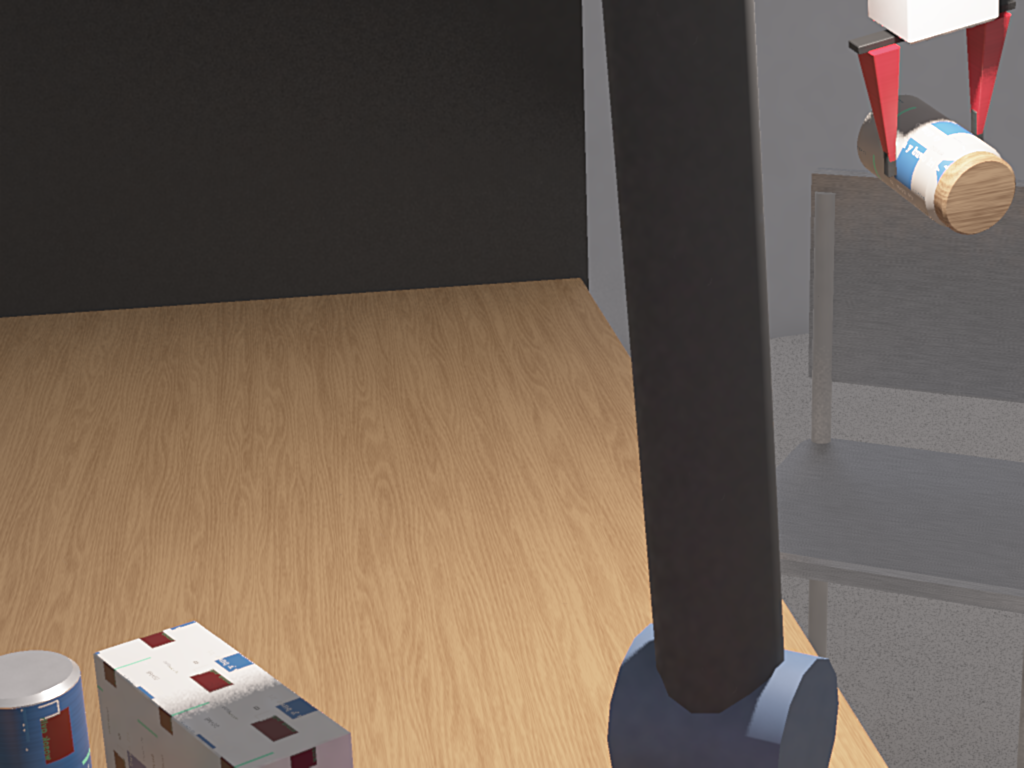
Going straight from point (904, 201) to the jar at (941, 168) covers 120 cm.
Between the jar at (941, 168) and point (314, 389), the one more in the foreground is the jar at (941, 168).
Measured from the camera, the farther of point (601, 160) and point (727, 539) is point (601, 160).
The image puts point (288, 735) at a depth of 89 cm.
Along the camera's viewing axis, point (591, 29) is 423 cm out.
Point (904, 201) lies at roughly 246 cm from the camera.
